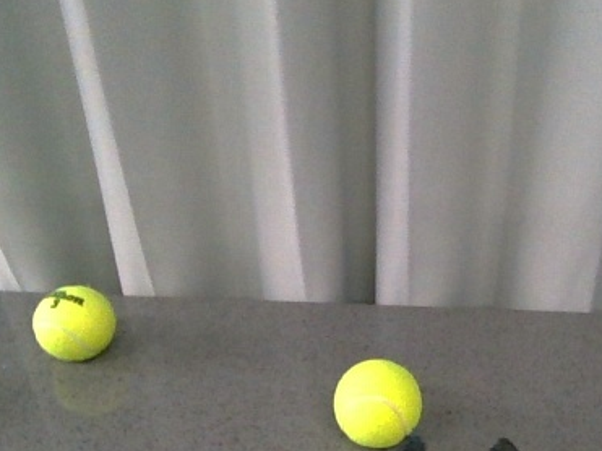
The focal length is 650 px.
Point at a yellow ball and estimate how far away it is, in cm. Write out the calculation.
Pixel: (378, 403)
Endpoints: (378, 359), (378, 446)
Apparent size = 446 - 359 = 87 px
Actual size ≈ 6.5 cm
Distance from the camera = focal length * actual size / apparent size = 650 * 6.5 / 87 = 48.6 cm
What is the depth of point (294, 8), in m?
0.544
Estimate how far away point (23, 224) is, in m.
0.681
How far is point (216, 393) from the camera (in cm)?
56.4
